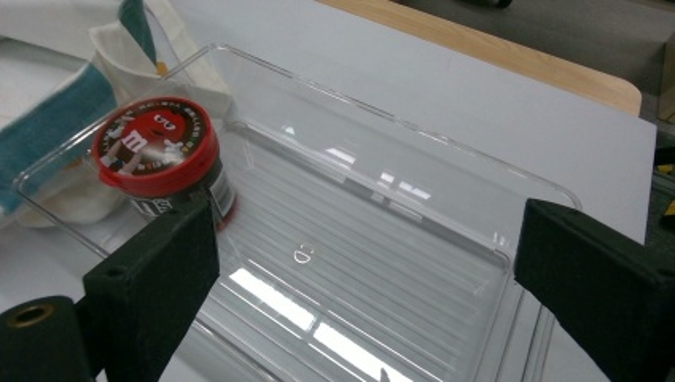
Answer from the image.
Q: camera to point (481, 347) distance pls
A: Approximately 8.2 inches
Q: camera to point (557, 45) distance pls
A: Approximately 55.9 inches
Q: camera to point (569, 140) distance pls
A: Approximately 12.2 inches
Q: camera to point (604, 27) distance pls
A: Approximately 59.3 inches
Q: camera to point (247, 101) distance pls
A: Approximately 12.9 inches
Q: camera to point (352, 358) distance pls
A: Approximately 8.0 inches
